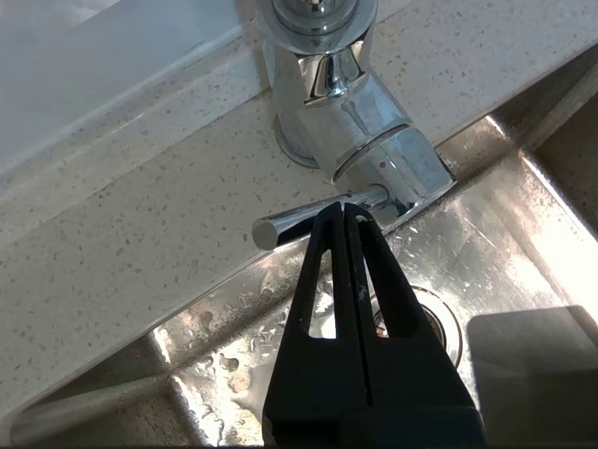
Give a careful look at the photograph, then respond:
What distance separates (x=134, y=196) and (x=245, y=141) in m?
0.077

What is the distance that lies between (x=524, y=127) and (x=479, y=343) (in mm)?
232

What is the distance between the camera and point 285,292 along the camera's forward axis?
1.440 feet

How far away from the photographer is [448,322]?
0.429 m

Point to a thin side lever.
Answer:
(310,219)

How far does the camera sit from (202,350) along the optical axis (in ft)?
1.422

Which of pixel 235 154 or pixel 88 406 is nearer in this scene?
pixel 235 154

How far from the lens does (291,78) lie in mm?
178

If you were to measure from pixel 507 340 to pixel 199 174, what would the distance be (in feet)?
1.189

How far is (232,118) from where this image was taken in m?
0.259

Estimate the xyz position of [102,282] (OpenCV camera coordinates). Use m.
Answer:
(-0.117, 0.034, 0.244)

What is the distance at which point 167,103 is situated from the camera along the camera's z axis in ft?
0.838

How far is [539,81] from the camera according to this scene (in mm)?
255

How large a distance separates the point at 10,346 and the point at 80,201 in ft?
0.305

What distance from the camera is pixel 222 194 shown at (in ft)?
0.828

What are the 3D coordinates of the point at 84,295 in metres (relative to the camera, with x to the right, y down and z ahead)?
(-0.128, 0.042, 0.242)

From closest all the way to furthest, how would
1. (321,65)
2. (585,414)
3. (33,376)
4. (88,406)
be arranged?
(321,65) → (33,376) → (88,406) → (585,414)

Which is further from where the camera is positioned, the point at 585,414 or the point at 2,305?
the point at 585,414

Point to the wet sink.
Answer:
[566, 261]
